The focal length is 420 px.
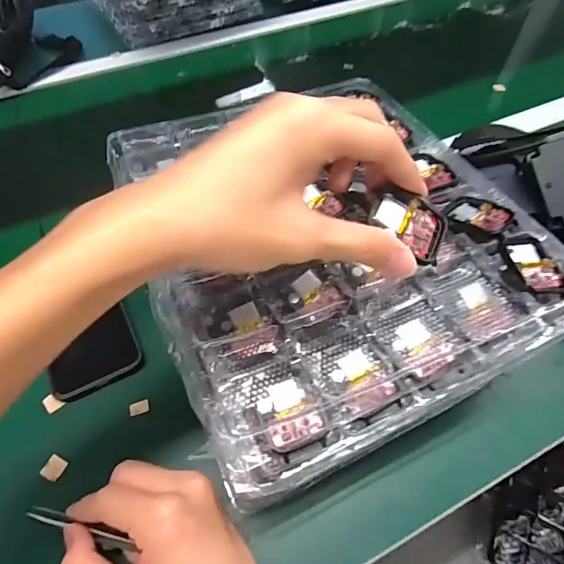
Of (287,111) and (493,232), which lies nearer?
(287,111)

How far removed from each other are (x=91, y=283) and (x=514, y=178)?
43.4 centimetres

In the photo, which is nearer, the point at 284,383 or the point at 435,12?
the point at 284,383

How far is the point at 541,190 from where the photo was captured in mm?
399

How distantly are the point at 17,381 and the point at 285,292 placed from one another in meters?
0.165

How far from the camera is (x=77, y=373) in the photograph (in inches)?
13.57

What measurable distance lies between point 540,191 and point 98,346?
0.424m

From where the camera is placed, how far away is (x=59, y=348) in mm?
182

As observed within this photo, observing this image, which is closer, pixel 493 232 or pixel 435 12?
pixel 493 232

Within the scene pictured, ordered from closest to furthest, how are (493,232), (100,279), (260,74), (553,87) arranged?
(100,279) → (493,232) → (260,74) → (553,87)

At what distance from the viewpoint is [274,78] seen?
89.1 cm

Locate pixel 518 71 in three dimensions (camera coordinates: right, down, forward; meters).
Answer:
(0.682, -0.616, 1.235)

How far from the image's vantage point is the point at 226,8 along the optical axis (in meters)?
0.736

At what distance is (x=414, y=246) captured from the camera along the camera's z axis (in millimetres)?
233

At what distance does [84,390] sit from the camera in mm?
343

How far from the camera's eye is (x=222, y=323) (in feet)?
0.869

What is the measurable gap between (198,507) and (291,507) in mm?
93

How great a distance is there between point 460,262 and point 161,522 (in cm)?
24.6

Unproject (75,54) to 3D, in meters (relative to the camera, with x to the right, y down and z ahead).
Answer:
(-0.365, -0.402, 0.689)

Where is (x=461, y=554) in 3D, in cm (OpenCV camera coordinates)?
(36.1, 55.4, 90.3)

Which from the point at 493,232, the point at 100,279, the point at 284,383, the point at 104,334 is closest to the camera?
the point at 100,279

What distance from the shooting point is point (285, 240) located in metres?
0.193
